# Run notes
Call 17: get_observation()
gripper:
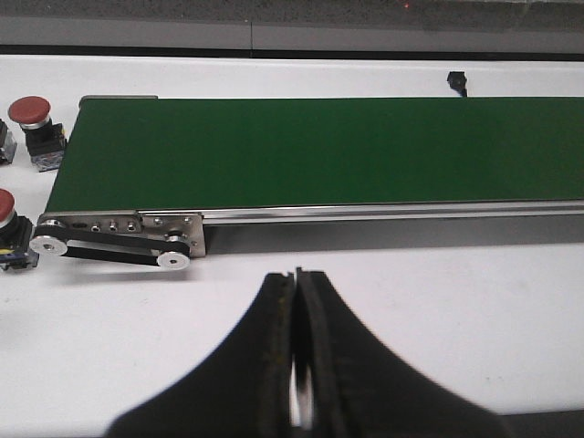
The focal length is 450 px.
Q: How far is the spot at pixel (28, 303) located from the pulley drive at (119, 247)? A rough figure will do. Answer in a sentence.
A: As the crow flies, the spot at pixel (28, 303) to the pulley drive at (119, 247) is 4 inches.
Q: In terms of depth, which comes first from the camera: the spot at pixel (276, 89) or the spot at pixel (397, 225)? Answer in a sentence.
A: Measured from the camera, the closer of the spot at pixel (276, 89) and the spot at pixel (397, 225) is the spot at pixel (397, 225).
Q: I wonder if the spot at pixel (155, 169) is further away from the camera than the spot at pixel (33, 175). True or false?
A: False
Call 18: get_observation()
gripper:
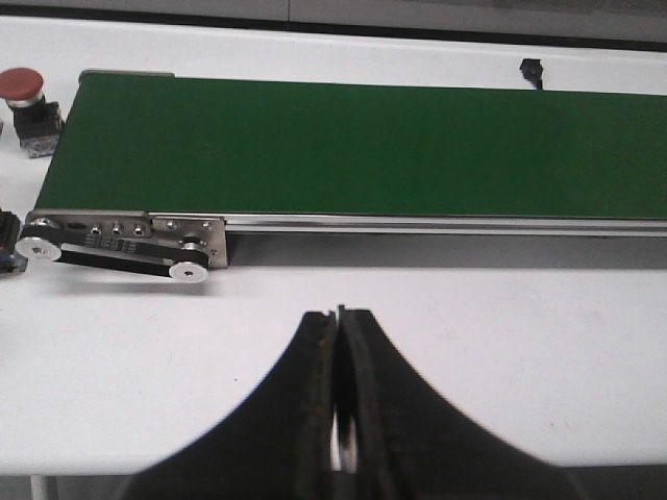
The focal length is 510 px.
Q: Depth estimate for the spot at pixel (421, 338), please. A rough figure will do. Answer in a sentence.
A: The spot at pixel (421, 338) has a depth from the camera of 16 inches.
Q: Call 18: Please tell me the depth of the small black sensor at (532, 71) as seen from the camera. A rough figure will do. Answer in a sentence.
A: From where the picture was taken, the small black sensor at (532, 71) is about 24 inches away.
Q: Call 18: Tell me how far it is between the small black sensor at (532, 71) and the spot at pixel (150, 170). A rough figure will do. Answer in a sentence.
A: Between the small black sensor at (532, 71) and the spot at pixel (150, 170), the distance is 18 inches.
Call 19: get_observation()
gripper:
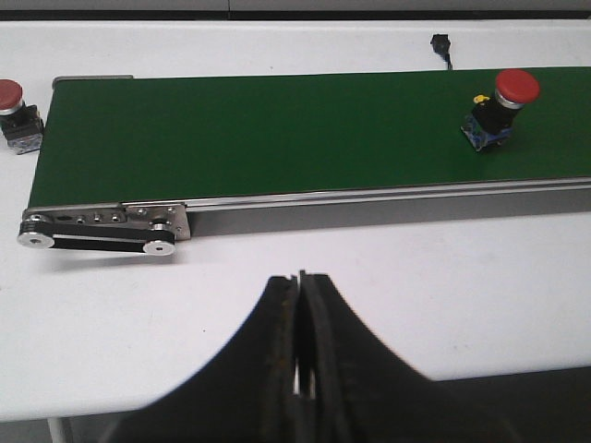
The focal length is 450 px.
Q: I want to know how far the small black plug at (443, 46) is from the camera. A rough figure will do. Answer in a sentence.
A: The small black plug at (443, 46) sits 24 inches from the camera.
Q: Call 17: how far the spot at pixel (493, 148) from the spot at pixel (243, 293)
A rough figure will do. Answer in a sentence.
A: The Euclidean distance from the spot at pixel (493, 148) to the spot at pixel (243, 293) measures 11 inches.
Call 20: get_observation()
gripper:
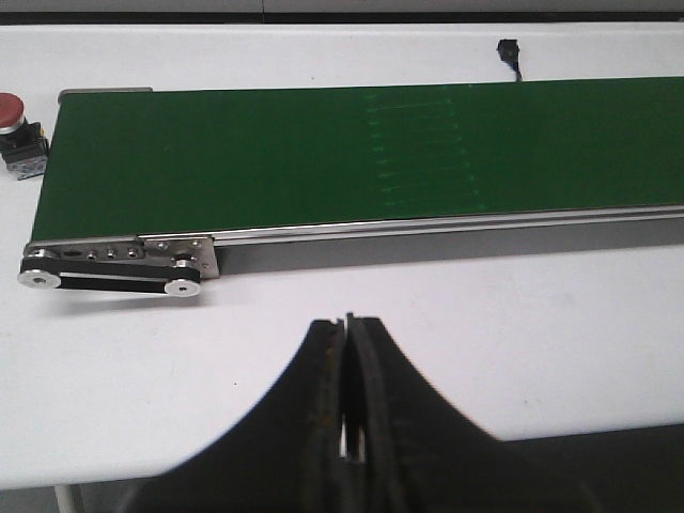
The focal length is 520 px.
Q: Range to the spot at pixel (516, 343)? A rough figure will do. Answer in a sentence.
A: The distance between the camera and the spot at pixel (516, 343) comes out to 17 inches.
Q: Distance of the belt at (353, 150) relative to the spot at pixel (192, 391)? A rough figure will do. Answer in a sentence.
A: The 3D distance between the spot at pixel (192, 391) and the belt at (353, 150) comes to 9 inches.
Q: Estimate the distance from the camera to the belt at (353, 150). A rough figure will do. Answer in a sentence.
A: In this image, the depth of the belt at (353, 150) is roughly 17 inches.
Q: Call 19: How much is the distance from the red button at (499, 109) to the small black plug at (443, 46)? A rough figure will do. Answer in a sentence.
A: The red button at (499, 109) and the small black plug at (443, 46) are 9 inches apart.
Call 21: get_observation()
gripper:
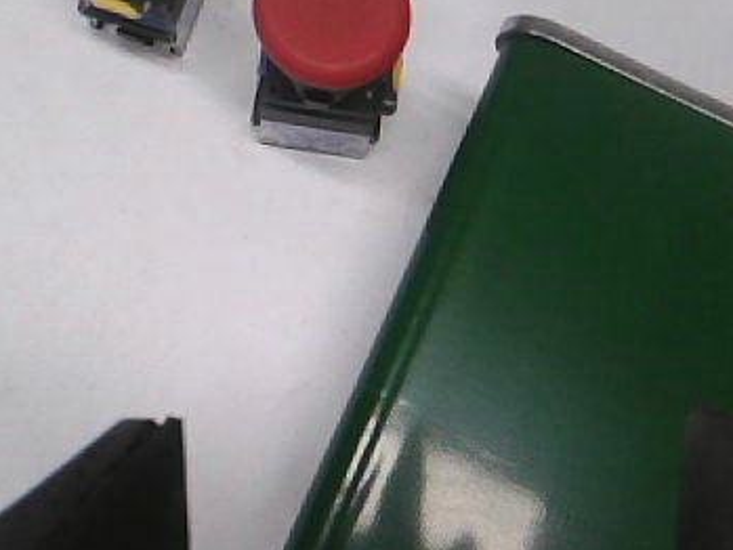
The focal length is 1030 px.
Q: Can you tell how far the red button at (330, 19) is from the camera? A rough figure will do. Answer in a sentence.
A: The depth at the red button at (330, 19) is 10 inches.
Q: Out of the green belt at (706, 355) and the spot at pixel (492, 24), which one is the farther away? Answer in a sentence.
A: Between the green belt at (706, 355) and the spot at pixel (492, 24), the more distant from the lens is the spot at pixel (492, 24).
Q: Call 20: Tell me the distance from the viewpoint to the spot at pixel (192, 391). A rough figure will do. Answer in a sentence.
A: The picture puts the spot at pixel (192, 391) at a depth of 16 inches.
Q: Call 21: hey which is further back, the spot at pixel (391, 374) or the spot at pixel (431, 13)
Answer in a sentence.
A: Between the spot at pixel (391, 374) and the spot at pixel (431, 13), the more distant from the lens is the spot at pixel (431, 13).
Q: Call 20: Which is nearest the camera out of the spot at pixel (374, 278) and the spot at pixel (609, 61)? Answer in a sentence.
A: When the spot at pixel (374, 278) and the spot at pixel (609, 61) are compared by distance to the camera, the closer is the spot at pixel (374, 278).
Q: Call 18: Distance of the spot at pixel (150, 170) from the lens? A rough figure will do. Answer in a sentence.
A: The picture puts the spot at pixel (150, 170) at a depth of 15 inches.
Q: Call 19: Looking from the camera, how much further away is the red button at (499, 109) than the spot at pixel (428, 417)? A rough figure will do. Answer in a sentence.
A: The additional distance from the camera to the red button at (499, 109), beyond the spot at pixel (428, 417), is 13 inches.
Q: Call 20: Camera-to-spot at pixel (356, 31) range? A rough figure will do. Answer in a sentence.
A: Looking through the camera, the spot at pixel (356, 31) is about 25 inches away.
